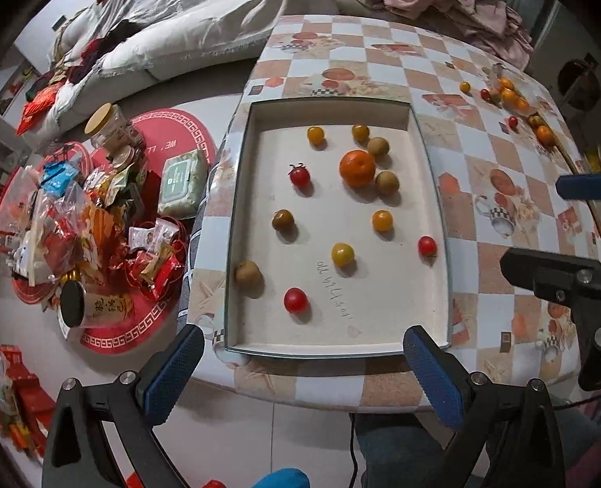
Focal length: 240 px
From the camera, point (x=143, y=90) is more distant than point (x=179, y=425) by 507 mm.
